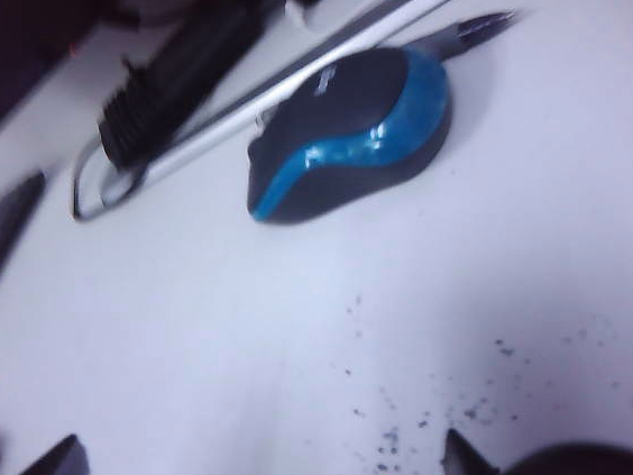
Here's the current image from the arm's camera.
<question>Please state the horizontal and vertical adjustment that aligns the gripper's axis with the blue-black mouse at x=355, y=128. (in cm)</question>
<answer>right 2.1 / up 2.1</answer>
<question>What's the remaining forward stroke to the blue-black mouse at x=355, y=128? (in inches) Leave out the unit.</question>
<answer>4.4</answer>
